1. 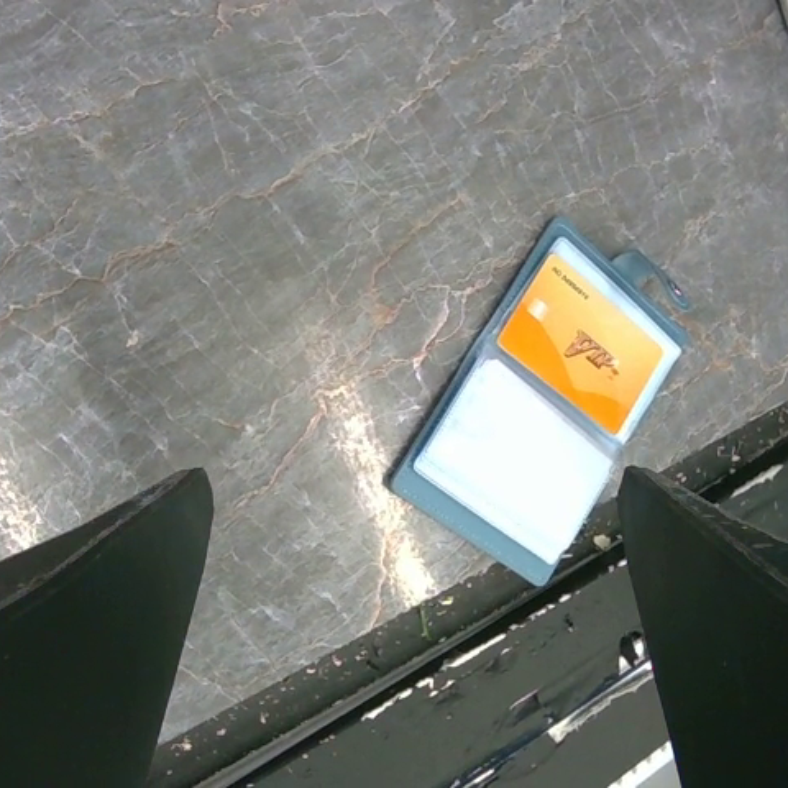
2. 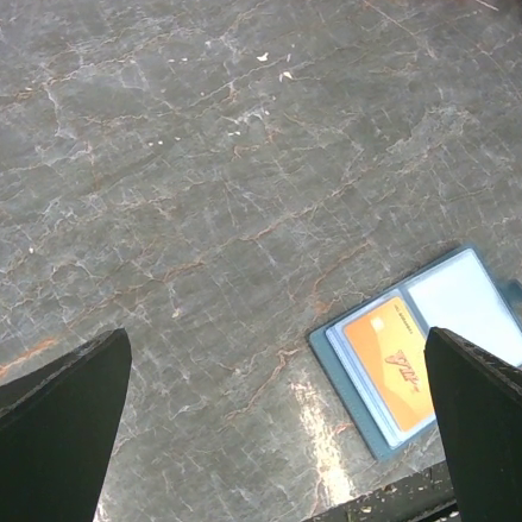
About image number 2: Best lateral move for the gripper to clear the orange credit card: left.
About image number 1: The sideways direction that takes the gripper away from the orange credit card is left.
